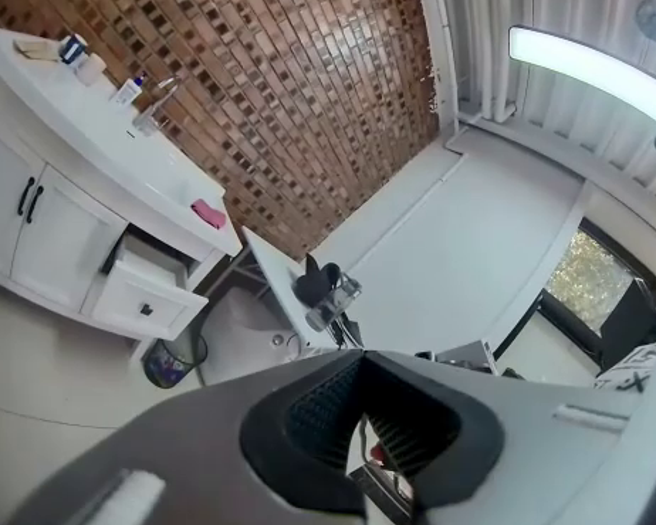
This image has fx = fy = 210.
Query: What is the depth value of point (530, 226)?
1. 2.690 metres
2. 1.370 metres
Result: 2. 1.370 metres
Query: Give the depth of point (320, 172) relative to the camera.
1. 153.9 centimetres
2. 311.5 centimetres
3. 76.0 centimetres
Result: 1. 153.9 centimetres
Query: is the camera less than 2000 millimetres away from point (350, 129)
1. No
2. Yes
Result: 2. Yes
